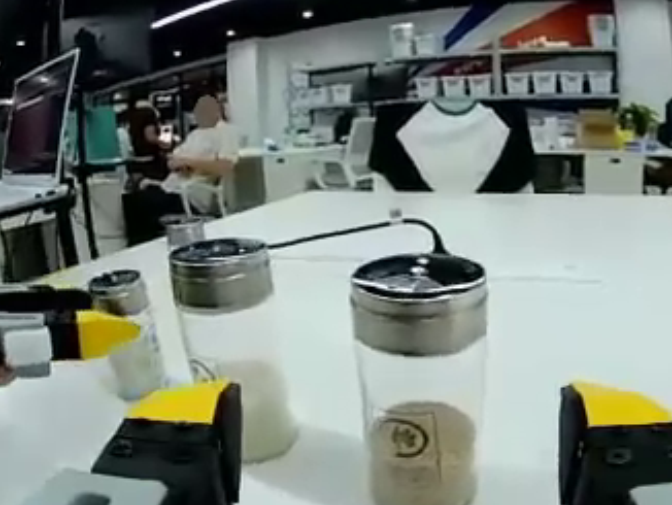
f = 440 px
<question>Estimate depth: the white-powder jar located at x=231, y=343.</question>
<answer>It's 8.2 inches away.</answer>
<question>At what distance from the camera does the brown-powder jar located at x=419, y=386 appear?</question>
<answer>About 6.1 inches.</answer>
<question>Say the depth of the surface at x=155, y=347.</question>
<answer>Close to 11.4 inches.</answer>
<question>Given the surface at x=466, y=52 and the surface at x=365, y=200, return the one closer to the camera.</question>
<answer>It looks like the surface at x=365, y=200 is nearer.</answer>
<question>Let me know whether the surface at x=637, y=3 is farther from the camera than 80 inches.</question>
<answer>Yes.</answer>
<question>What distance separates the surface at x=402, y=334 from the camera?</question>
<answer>That's 5.9 inches.</answer>
